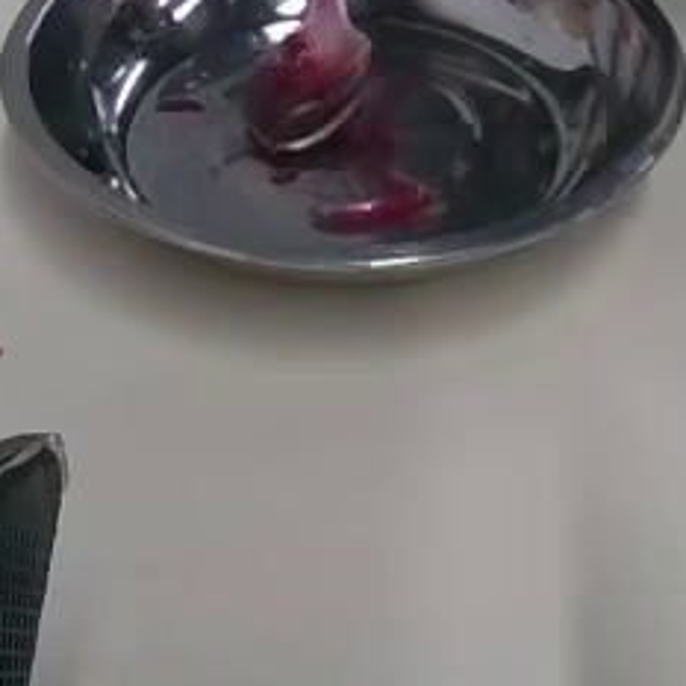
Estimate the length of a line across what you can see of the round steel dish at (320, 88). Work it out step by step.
Real size ~ 13.3 cm
Endpoints: (3, 69), (682, 110)
Size in pixels = sqrt((682 - 3)**2 + (110 - 69)**2) = 680 px
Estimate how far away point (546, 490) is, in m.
0.189
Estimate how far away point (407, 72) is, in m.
0.260
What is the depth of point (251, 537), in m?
0.182
